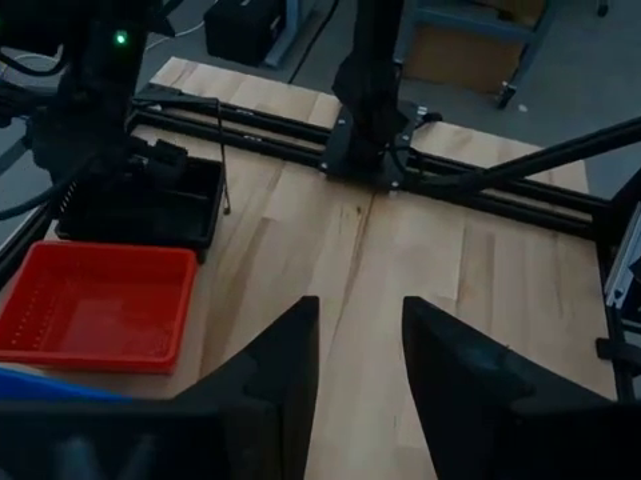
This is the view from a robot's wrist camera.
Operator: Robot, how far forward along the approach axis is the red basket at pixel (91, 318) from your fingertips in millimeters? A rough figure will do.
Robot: 290
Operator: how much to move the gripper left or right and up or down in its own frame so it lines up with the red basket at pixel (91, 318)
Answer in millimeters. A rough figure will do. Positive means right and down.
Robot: -253, 165
